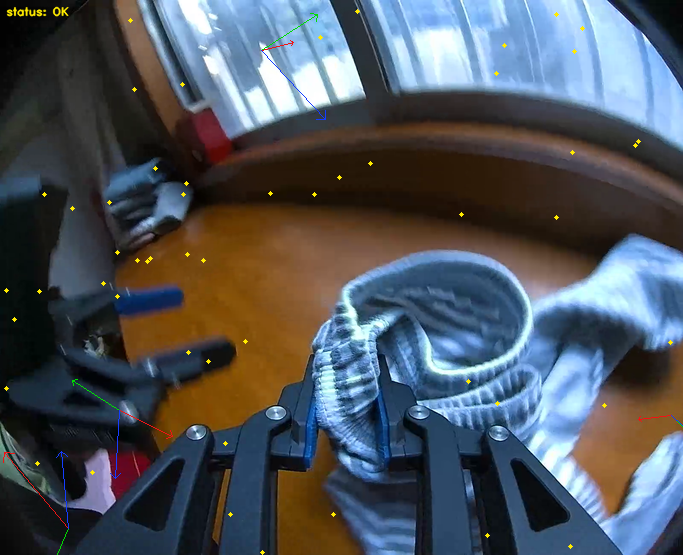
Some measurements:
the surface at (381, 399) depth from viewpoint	88 millimeters
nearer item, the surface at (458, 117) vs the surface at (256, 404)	the surface at (256, 404)
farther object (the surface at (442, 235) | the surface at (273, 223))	the surface at (273, 223)
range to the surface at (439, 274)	124 millimeters
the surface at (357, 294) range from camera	123 millimeters
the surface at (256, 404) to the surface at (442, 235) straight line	247 millimeters
